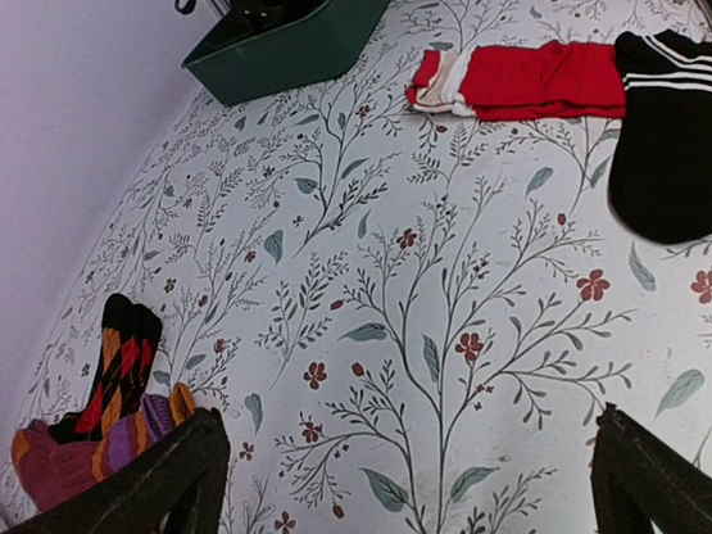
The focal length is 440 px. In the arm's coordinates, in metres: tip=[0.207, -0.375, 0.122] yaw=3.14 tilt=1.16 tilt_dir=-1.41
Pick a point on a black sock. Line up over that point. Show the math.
Black sock: pixel (676, 173)
Where the gripper would land: (497, 477)
Offset right in the image ≈ 0.129 m
Offset up in the image ≈ 0.141 m
Image right, in the arm's axes = (cos(yaw), sin(yaw)) = (cos(3.14), sin(3.14)) = (-1.000, 0.002)
Image up, in the arm's axes = (-sin(yaw), cos(yaw)) = (-0.002, -1.000)
Move = offset right · image right + offset up · image up = 0.129 · (-1.000, 0.002) + 0.141 · (-0.002, -1.000) = (-0.129, -0.141) m
Goal = tip + move = (0.207, -0.375) + (-0.129, -0.141) = (0.078, -0.516) m
Length of the move = √((-0.129)² + (-0.141)²) = 0.191 m
Lined up before moving (within 0.02 m)? 0.191 ≥ 0.02, so no
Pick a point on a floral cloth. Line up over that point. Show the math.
Floral cloth: pixel (408, 299)
Where the gripper would land: (497, 477)
Offset right in the image ≈ -0.043 m
Offset up in the image ≈ 0.106 m
Image right, in the arm's axes = (cos(yaw), sin(yaw)) = (cos(3.14), sin(3.14)) = (-1.000, 0.002)
Image up, in the arm's axes = (-sin(yaw), cos(yaw)) = (-0.002, -1.000)
Move = offset right · image right + offset up · image up = -0.043 · (-1.000, 0.002) + 0.106 · (-0.002, -1.000) = (0.043, -0.106) m
Goal = tip + move = (0.207, -0.375) + (0.043, -0.106) = (0.250, -0.481) m
Length of the move = √(0.043² + (-0.106)²) = 0.114 m
Lined up before moving (within 0.02 m)? 0.114 ≥ 0.02, so no
